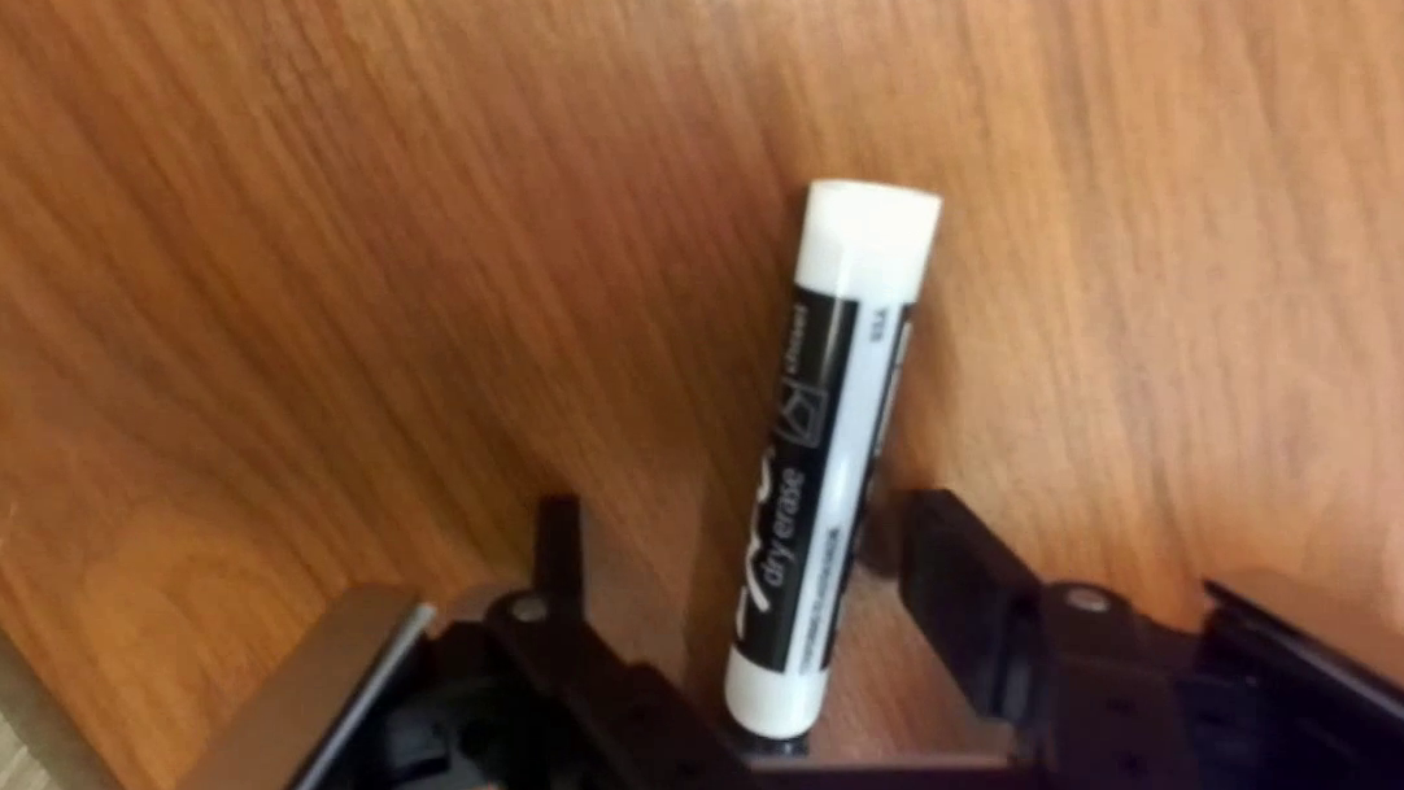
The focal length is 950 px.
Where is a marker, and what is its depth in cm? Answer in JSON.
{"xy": [871, 221], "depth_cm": 12.7}
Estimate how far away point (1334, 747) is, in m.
0.103
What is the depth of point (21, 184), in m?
0.139
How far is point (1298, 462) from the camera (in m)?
0.163
